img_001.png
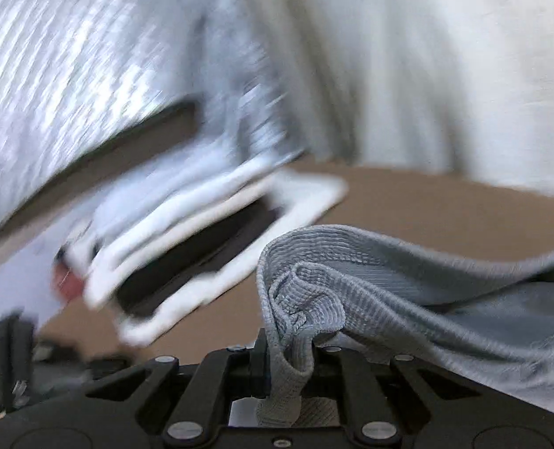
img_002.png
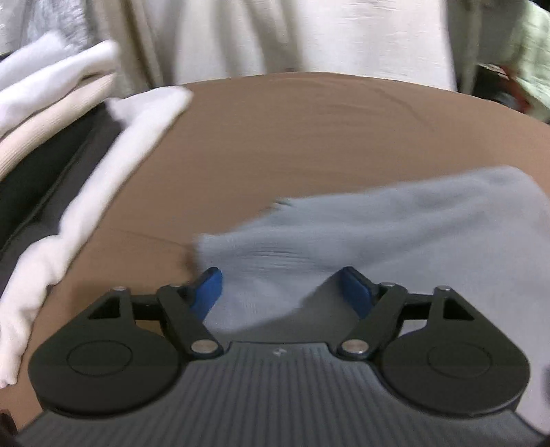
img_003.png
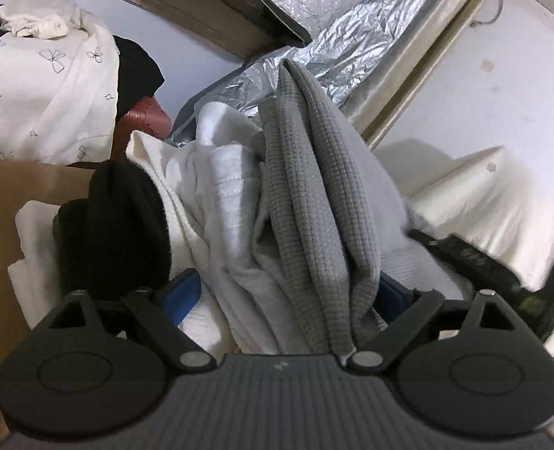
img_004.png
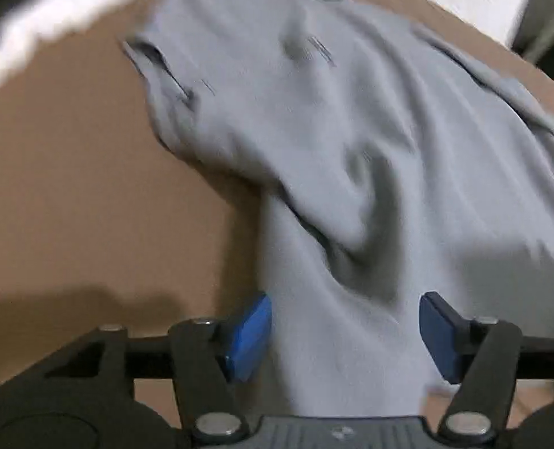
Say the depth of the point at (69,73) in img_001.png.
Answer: The camera is 82.1 cm from the point at (69,73) in img_001.png.
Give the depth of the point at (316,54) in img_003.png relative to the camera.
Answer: I'd say 84.8 cm.
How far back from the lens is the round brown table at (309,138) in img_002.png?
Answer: Its depth is about 27.7 cm.
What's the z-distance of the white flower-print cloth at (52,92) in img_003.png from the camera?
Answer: I'd say 24.4 cm.
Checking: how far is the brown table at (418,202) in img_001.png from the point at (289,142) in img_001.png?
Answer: Somewhere around 84.5 cm.
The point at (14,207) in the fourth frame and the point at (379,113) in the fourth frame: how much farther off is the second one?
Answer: By about 12.5 cm.
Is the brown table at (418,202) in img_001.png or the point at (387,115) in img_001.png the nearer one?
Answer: I'd say the brown table at (418,202) in img_001.png.
